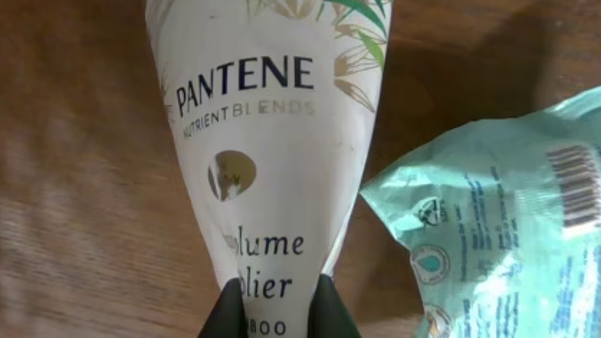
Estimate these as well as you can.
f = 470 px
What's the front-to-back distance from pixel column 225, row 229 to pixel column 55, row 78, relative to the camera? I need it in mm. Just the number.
91
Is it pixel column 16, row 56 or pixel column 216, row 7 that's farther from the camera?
pixel column 16, row 56
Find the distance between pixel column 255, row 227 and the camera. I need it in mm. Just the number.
90
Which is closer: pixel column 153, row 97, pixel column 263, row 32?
pixel column 263, row 32
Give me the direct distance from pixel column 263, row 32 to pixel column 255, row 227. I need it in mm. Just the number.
43
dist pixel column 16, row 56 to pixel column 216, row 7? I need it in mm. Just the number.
124
